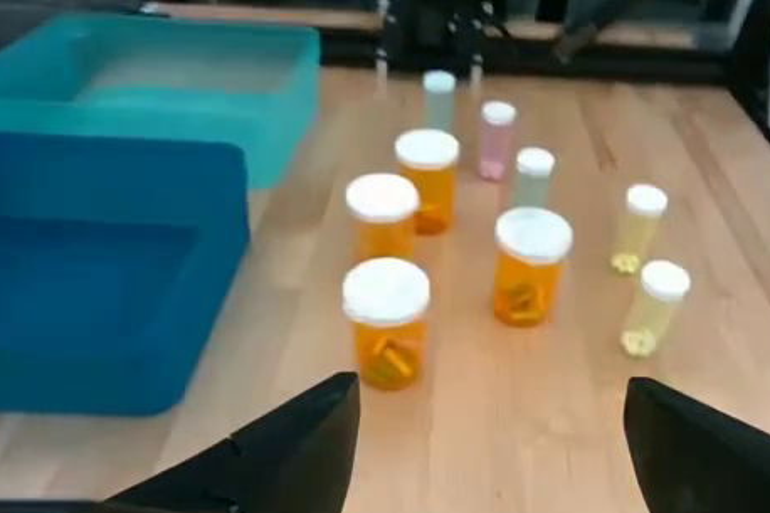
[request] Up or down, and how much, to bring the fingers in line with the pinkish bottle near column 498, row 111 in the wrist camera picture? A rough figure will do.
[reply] 0.06 m up.
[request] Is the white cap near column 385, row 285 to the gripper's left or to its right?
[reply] Left.
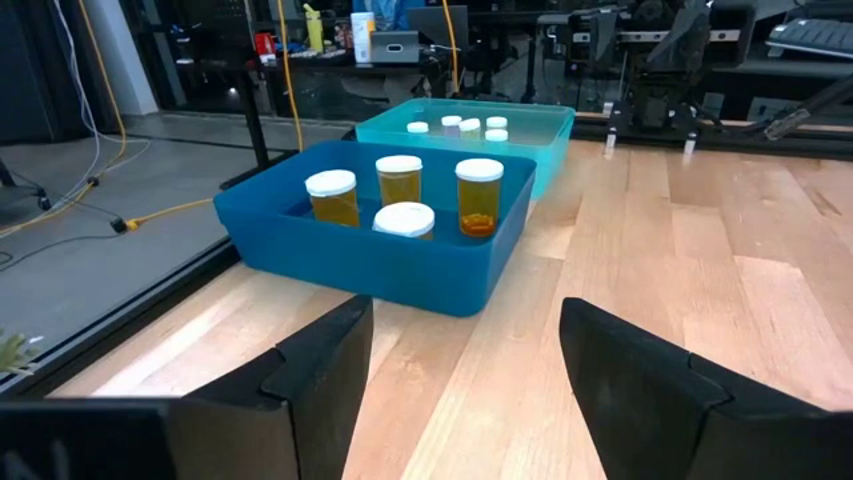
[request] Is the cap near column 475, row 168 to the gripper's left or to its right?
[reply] Right.
